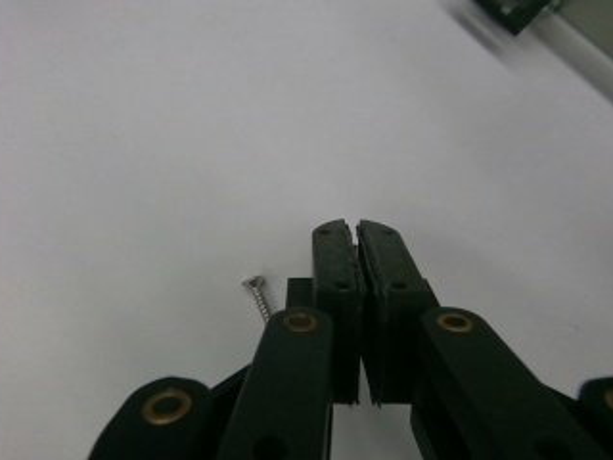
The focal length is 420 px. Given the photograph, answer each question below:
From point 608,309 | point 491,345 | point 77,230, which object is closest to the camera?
point 491,345

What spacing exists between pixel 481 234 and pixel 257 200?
0.228 ft

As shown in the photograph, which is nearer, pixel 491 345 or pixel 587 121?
pixel 491 345

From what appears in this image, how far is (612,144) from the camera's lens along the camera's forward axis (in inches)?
4.92

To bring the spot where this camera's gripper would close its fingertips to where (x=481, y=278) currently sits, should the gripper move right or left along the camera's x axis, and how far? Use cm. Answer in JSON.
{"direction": "right", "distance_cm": 3.9}

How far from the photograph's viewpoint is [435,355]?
0.06m

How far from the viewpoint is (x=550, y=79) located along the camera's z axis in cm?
13.3

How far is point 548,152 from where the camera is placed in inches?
4.99

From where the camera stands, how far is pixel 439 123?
0.438 ft

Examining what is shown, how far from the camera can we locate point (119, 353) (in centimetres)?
12.5

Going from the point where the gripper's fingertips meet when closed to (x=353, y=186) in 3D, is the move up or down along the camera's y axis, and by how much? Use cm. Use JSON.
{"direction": "up", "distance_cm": 2.0}

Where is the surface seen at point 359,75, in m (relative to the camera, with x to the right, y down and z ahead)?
(0.018, -0.053, 0.141)

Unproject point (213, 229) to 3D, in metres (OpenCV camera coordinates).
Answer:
(-0.029, 0.000, 0.133)

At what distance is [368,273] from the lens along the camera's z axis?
0.08 m

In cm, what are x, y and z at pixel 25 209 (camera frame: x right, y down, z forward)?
(-9.5, -0.7, 14.2)

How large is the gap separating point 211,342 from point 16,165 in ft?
0.31

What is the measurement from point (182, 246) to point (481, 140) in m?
0.10

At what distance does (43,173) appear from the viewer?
145 mm

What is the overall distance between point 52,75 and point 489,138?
6.19 inches

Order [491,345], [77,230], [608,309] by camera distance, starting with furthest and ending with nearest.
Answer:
[77,230] → [608,309] → [491,345]

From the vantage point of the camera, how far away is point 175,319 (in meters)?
0.13

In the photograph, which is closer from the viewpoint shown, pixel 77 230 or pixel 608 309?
pixel 608 309

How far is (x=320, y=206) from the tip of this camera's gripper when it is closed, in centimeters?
2.4

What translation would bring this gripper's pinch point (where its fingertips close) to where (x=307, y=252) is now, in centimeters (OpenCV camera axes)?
(-1.1, 0.0, 1.5)

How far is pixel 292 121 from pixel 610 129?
0.329 feet

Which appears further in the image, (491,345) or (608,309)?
(608,309)

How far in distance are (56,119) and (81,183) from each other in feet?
0.09
